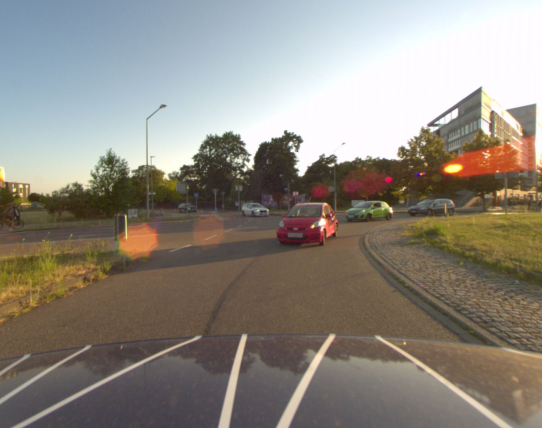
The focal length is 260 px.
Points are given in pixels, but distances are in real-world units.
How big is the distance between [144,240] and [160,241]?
1055 millimetres

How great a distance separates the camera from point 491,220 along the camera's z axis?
54.0ft

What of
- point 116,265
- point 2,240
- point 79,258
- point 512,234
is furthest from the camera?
point 2,240

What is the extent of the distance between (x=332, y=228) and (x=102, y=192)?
27560 millimetres

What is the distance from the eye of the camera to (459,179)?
41617mm

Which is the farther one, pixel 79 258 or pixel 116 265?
pixel 79 258

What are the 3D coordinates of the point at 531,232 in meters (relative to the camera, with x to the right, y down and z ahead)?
(9.51, 0.65, 10.68)

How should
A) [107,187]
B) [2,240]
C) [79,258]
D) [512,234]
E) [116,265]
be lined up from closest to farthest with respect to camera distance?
[116,265]
[79,258]
[512,234]
[2,240]
[107,187]

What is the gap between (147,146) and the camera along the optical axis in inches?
893

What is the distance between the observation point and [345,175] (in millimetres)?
79139

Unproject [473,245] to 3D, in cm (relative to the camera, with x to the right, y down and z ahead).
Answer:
(575, 89, 817)

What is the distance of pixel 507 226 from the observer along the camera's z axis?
12.3m

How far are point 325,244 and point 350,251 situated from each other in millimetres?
993

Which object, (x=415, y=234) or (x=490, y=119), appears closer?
(x=415, y=234)

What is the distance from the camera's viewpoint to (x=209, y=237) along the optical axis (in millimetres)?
12284

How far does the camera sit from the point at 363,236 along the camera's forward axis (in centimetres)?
1193

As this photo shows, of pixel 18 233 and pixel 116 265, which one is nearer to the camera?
pixel 116 265

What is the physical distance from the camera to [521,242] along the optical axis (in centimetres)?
832

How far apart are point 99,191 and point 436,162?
149 ft

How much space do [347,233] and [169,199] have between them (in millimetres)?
70292

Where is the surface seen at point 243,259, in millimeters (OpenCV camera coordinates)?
(-853, 1333, 7644)

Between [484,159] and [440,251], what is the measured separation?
44401 millimetres

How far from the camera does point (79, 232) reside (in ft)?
52.3
